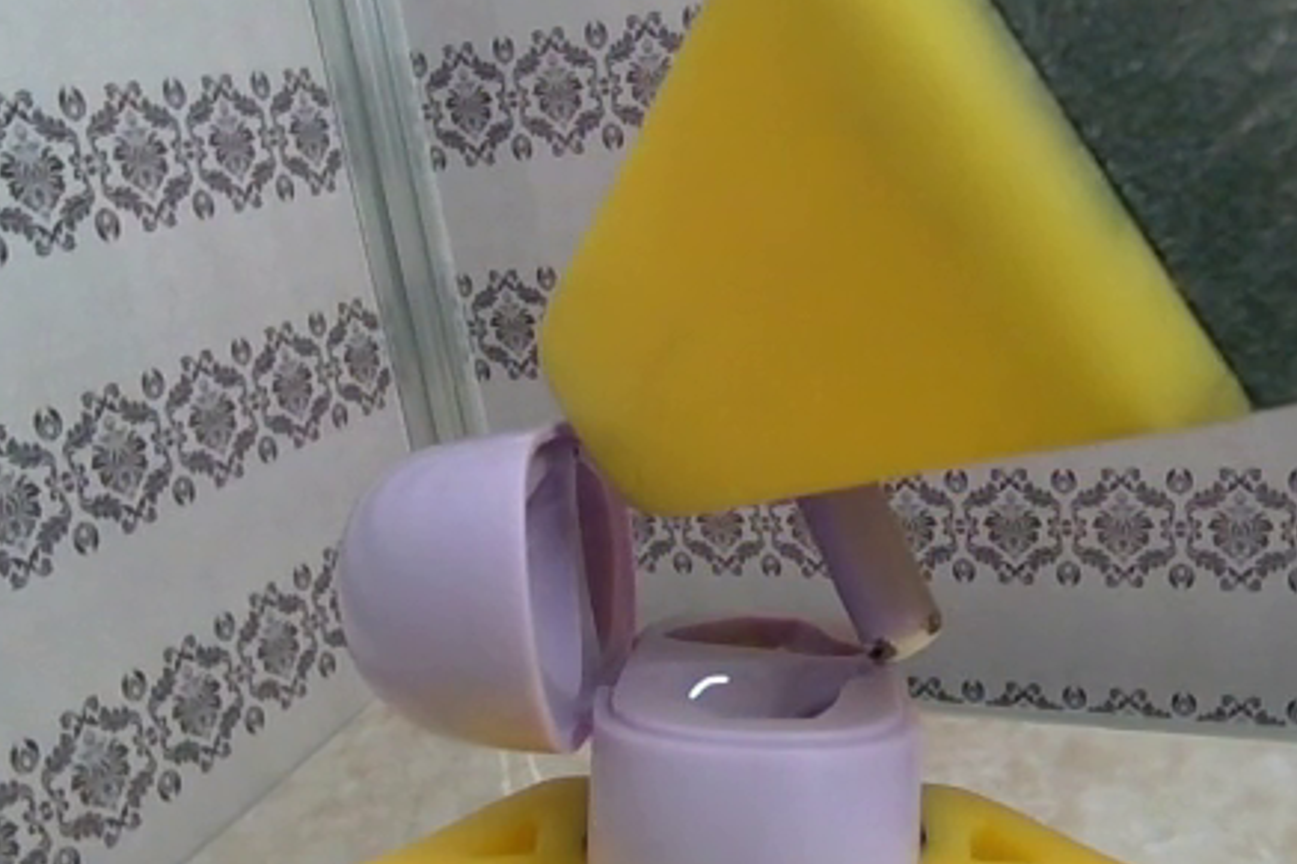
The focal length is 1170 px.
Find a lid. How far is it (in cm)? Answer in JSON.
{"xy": [482, 577], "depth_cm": 7.9}
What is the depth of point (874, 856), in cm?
7.4
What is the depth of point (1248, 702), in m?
0.640
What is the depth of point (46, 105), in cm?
51.8
